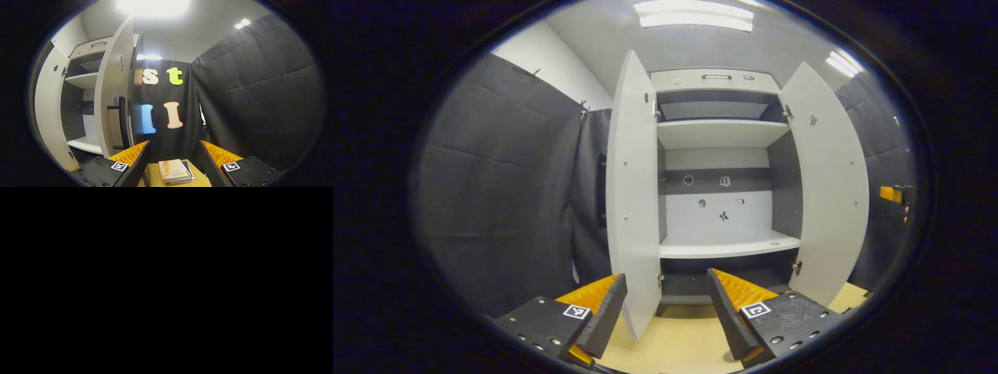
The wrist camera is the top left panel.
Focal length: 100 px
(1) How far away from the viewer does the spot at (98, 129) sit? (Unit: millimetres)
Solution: I'd say 132 mm.
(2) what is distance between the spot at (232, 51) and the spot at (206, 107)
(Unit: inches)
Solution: About 26.4 in apart.
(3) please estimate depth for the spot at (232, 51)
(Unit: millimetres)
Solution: Maybe 613 mm.
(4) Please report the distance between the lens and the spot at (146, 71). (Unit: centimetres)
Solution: Roughly 101.8 cm from the viewpoint.
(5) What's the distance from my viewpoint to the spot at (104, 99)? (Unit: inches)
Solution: Estimated at 6.4 in.
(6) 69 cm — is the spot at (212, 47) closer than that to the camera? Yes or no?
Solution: no
